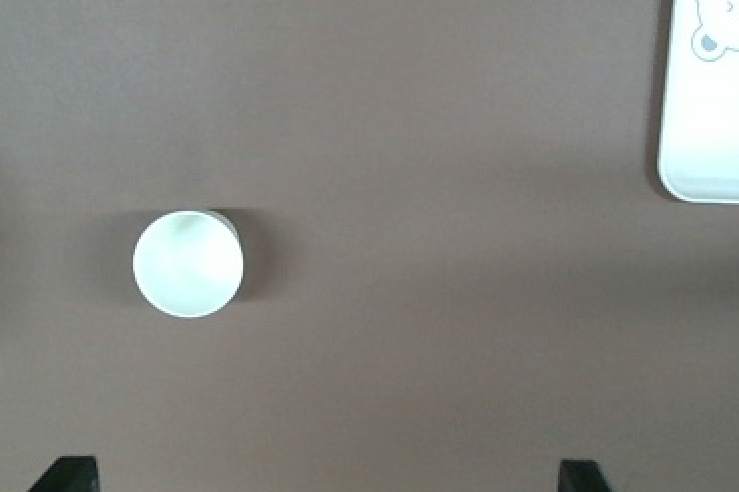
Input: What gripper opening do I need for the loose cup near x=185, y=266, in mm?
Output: 78 millimetres
